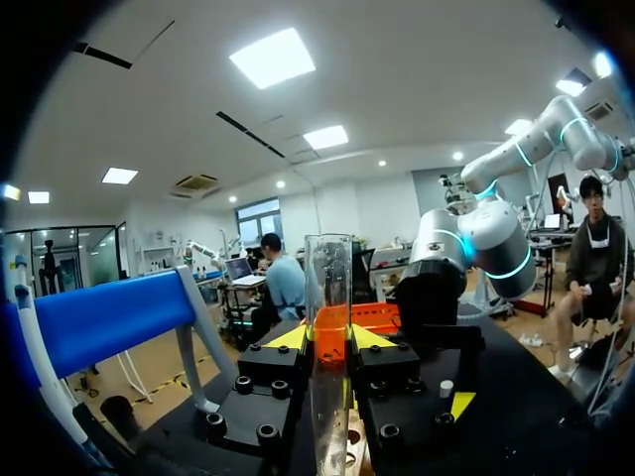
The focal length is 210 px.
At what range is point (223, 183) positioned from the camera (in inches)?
153.79

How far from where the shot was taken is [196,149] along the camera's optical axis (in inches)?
91.72

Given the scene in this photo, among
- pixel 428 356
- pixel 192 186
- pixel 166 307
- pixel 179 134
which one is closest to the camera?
pixel 166 307

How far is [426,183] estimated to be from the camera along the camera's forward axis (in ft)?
15.589

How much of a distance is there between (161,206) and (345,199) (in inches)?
176.57

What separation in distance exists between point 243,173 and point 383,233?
3.434 meters

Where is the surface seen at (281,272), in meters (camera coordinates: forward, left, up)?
(1.580, 0.358, -0.183)

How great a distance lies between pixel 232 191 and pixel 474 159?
5.905 meters

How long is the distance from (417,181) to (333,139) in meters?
2.816

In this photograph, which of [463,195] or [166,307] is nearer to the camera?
[166,307]

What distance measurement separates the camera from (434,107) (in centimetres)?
215.1

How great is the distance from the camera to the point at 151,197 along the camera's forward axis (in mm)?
3258

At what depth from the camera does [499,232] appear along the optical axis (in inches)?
9.14

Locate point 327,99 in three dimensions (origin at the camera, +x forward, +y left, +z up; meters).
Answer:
(1.987, 0.003, 1.711)

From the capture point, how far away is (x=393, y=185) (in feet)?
16.113

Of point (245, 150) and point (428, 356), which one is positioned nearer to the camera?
point (428, 356)

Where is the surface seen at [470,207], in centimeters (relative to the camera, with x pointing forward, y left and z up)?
(189.6, -155.9, 44.4)

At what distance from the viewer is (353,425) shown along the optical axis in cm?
15.8

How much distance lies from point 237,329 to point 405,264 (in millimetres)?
2003

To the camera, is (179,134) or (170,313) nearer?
(170,313)

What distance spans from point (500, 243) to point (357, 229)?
4919mm

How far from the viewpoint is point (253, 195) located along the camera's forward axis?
16.564 feet

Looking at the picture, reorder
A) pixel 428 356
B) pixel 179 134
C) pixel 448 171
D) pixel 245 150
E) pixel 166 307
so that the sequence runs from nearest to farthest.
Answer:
pixel 166 307 → pixel 428 356 → pixel 179 134 → pixel 245 150 → pixel 448 171
